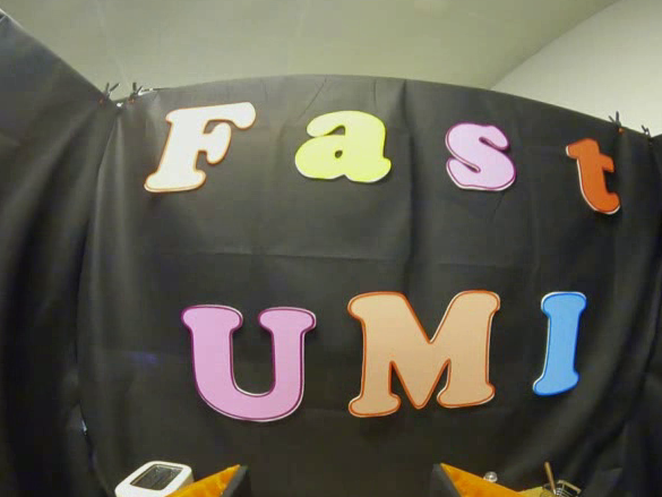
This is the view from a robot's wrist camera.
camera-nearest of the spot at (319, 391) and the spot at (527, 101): The spot at (319, 391)
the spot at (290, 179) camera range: 82.6cm
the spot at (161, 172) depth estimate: 85.3cm
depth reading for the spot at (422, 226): 79.7cm
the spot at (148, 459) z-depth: 70.5cm
